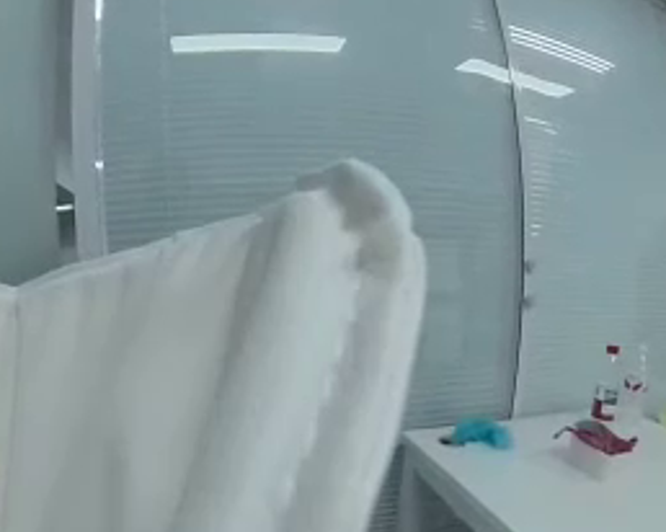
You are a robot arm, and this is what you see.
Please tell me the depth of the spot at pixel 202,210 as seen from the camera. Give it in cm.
Approximately 88.6cm.

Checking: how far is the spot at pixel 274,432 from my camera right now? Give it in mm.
76mm, roughly.

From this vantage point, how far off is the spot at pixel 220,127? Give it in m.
0.906m.

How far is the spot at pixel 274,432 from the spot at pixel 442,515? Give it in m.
Somewhere around 1.228m.

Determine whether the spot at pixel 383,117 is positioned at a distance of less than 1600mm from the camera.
yes

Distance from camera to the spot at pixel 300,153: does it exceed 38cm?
yes

